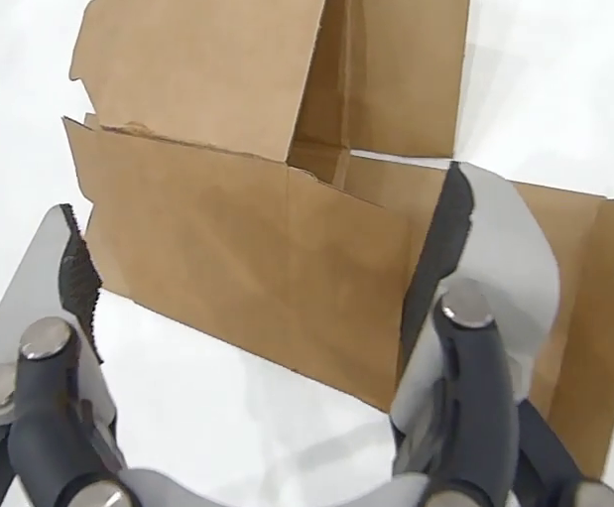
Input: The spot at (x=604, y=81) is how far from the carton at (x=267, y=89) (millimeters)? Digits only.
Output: 100
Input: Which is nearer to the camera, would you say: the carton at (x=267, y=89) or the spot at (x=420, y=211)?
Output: carton at (x=267, y=89)
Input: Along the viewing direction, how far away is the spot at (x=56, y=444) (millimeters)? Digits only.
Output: 67
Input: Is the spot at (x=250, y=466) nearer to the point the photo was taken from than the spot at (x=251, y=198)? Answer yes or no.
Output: no
